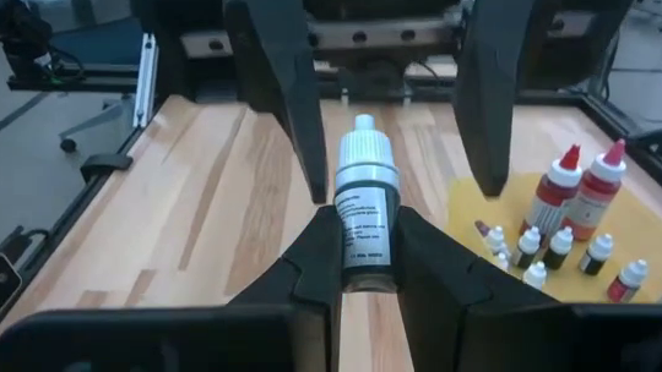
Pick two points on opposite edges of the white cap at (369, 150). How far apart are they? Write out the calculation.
Physical span ≈ 1.5 cm
Opposite edges: (340, 151), (392, 150)
Span in the image = √((392 - 340)² + (151 - 150)²) = 52 px
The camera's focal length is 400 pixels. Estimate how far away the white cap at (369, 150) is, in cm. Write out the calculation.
Distance from the camera = focal length × physical span / span in the image = 400 × 1.5 / 52 = 11.5 cm
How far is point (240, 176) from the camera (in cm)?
51.8
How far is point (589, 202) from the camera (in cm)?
40.5
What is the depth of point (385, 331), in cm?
34.6
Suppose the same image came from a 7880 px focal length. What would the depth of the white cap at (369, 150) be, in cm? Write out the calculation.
Distance from the camera = focal length × physical span / span in the image = 7880 × 1.5 / 52 = 227.3 cm
